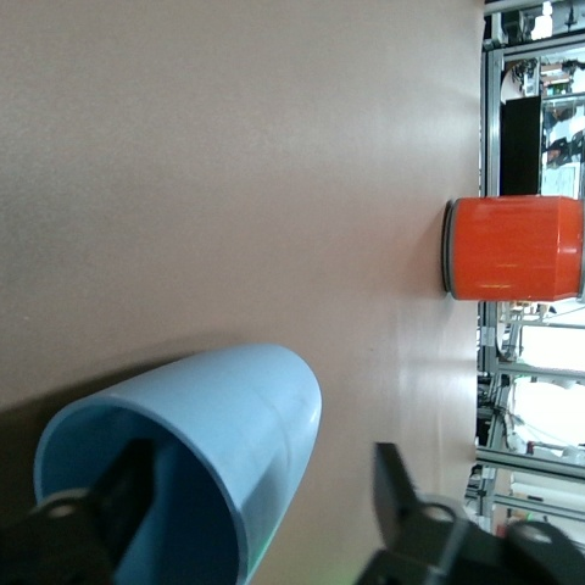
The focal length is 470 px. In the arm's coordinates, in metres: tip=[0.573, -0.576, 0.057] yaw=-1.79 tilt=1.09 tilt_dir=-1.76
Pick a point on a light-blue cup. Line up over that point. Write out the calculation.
Light-blue cup: pixel (229, 417)
Spot straight below the gripper: (264, 476)
Gap right in the image ~ -0.017 m
Gap up in the image ~ 0.026 m
Image right, in the arm's axes = (cos(yaw), sin(yaw)) = (cos(-1.79), sin(-1.79)) = (-0.217, -0.976)
Image up, in the arm's axes = (-sin(yaw), cos(yaw)) = (0.976, -0.217)
Move = gap right * image right + gap up * image up = -0.017 * (-0.217, -0.976) + 0.026 * (0.976, -0.217) = (0.029, 0.011) m
Goal = tip + move = (0.573, -0.576) + (0.029, 0.011) = (0.602, -0.565) m
Length of the move = sqrt(0.029**2 + 0.011**2) = 0.031 m
Lined up already (within 0.02 m)? 0.031 >= 0.02, so no
